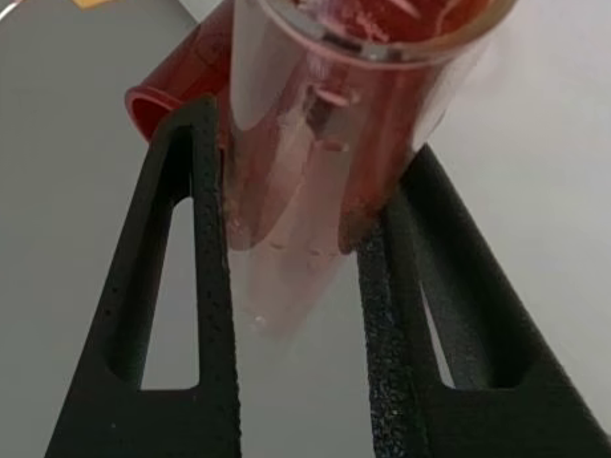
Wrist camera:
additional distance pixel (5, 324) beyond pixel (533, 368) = 342 mm.
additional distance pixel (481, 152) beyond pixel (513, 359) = 259 mm.
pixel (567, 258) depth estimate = 374 mm.
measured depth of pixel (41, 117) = 419 mm.
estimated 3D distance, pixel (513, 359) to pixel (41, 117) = 370 mm.
